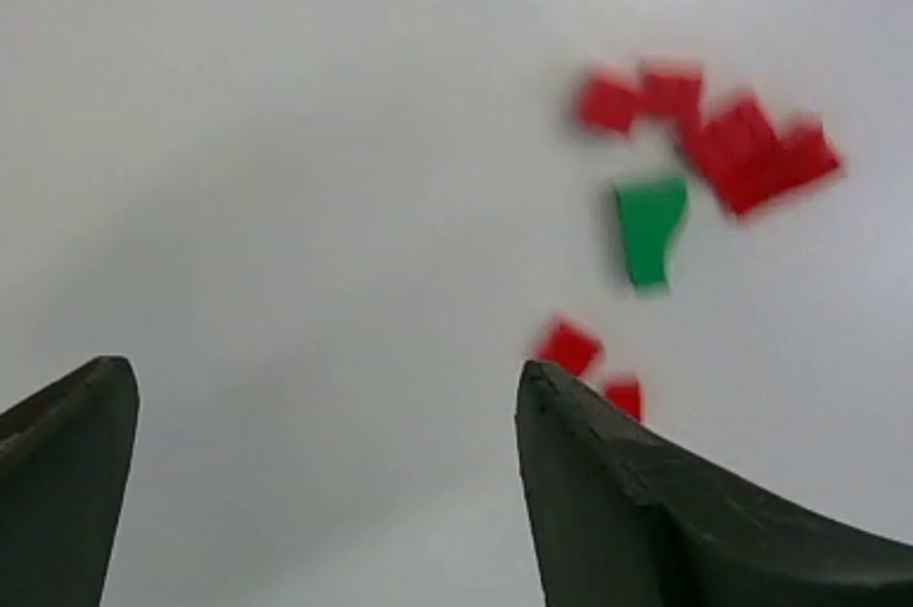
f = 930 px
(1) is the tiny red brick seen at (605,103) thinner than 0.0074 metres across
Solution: nope
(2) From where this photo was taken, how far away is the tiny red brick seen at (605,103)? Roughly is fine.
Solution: 0.27 metres
